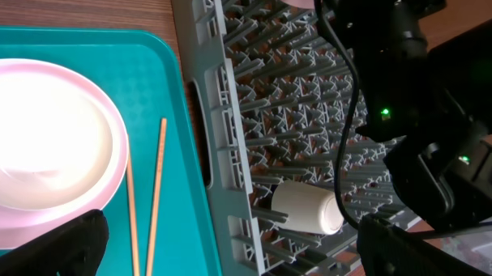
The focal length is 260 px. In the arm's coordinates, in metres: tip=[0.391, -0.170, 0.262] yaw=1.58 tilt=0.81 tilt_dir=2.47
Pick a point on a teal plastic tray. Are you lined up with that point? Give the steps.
Teal plastic tray: at (123, 58)
Where the gripper would land if lowered vertically: (111, 183)
Error right in the picture ≈ 0.005 m
Error up in the picture ≈ 0.158 m
Picture right, in the arm's axes = (cos(yaw), sin(yaw)) = (cos(1.58), sin(1.58)) = (-0.009, 1.000)
Picture up, in the arm's axes = (-sin(yaw), cos(yaw)) = (-1.000, -0.009)
Move = error right × picture right + error up × picture up = 0.005 × (-0.009, 1.000) + 0.158 × (-1.000, -0.009) = (-0.158, 0.004) m
New position = tip + move = (0.391, -0.170) + (-0.158, 0.004) = (0.233, -0.166) m
Length of the move = √((-0.158)² + 0.004²) = 0.158 m
Lined up (within 0.02 m)? 0.158 ≥ 0.02, so no
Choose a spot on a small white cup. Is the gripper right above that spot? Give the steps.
Small white cup: at (301, 200)
Where the gripper would land if lowered vertically: (111, 183)
Error right in the picture ≈ 0.237 m
Error up in the picture ≈ -0.024 m
Picture right, in the arm's axes = (cos(yaw), sin(yaw)) = (cos(1.58), sin(1.58)) = (-0.009, 1.000)
Picture up, in the arm's axes = (-sin(yaw), cos(yaw)) = (-1.000, -0.009)
Move = error right × picture right + error up × picture up = 0.237 × (-0.009, 1.000) + (-0.024) × (-1.000, -0.009) = (0.022, 0.237) m
New position = tip + move = (0.391, -0.170) + (0.022, 0.237) = (0.413, 0.067) m
Length of the move = √(0.022² + 0.237²) = 0.238 m
Lined up (within 0.02 m)? 0.238 ≥ 0.02, so no
